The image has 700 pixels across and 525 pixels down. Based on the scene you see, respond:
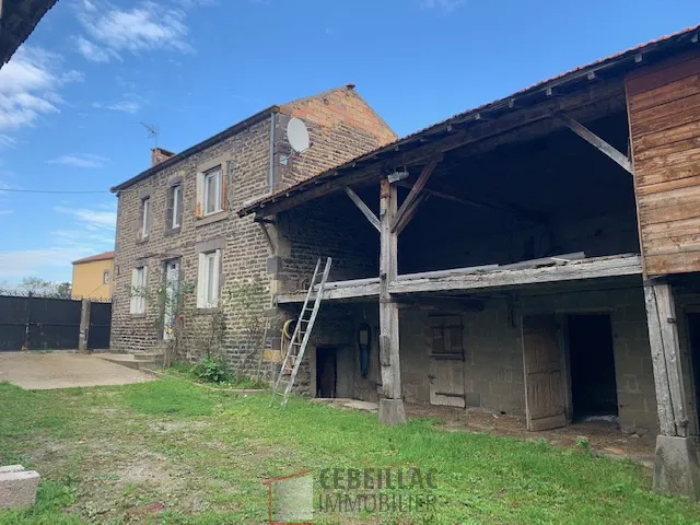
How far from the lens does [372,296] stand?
834 centimetres

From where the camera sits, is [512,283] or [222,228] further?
[222,228]

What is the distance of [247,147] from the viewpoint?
11906 millimetres

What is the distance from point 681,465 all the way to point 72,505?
5269mm

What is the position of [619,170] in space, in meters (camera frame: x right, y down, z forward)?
(4.36, -1.50, 7.86)

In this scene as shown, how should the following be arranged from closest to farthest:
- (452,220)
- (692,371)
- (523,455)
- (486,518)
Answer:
(486,518), (523,455), (692,371), (452,220)

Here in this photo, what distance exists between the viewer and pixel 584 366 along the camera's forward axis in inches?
424

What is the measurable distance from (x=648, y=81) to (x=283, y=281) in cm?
753

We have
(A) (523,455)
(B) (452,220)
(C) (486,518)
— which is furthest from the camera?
(B) (452,220)

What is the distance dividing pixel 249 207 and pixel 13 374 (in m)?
6.68

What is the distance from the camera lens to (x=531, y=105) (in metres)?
5.59

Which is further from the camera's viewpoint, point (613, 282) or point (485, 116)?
point (613, 282)

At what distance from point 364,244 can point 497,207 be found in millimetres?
4054

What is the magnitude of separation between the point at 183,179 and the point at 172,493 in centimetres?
1141

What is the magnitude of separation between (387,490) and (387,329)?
339cm

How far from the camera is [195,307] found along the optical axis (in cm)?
1277

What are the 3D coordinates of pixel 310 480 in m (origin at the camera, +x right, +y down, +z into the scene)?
(-0.37, 2.00, 4.46)

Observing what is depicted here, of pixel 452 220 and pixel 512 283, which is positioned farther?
pixel 452 220

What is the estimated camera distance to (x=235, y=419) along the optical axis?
24.3ft

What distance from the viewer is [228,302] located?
38.3ft

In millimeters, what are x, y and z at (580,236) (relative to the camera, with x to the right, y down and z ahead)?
(4150, -463, 8758)

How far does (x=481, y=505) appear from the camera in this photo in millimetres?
3957

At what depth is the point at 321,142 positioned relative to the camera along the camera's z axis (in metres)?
12.2
